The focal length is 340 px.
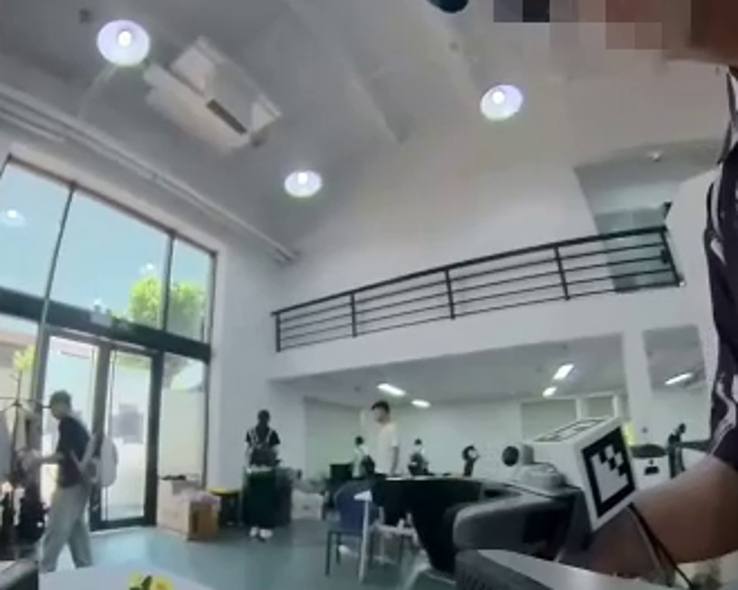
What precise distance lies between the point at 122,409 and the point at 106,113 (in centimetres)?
327.6

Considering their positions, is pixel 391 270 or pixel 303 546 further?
pixel 391 270

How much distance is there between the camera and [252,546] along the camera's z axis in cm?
267.7

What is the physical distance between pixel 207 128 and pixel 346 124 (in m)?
1.719

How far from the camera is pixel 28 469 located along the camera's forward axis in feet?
4.815

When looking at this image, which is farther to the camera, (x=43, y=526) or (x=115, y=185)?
(x=115, y=185)

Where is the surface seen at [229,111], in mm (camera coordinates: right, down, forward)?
(-1175, -1826, 3048)

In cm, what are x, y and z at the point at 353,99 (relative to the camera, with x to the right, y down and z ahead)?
(-7.1, -232.0, 409.2)

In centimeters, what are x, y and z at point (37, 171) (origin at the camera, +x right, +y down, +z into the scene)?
(-311.0, -155.8, 243.3)

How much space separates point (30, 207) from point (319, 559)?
454.7 centimetres

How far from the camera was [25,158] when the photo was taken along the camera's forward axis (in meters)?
2.285

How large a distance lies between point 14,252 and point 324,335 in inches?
152.94

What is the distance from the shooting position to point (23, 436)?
1.560 m

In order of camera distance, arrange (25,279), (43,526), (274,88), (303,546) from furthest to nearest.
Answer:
1. (274,88)
2. (303,546)
3. (25,279)
4. (43,526)

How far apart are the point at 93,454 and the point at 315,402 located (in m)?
4.244

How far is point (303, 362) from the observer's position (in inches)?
187.71

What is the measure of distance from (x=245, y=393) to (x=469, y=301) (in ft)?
10.170

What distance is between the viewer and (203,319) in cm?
412.3

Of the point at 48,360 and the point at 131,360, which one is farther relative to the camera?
the point at 131,360

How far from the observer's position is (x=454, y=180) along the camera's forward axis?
4714 mm

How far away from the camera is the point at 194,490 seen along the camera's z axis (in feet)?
9.942

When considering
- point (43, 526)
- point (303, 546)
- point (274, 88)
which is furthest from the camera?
point (274, 88)

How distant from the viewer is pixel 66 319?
244.3 cm
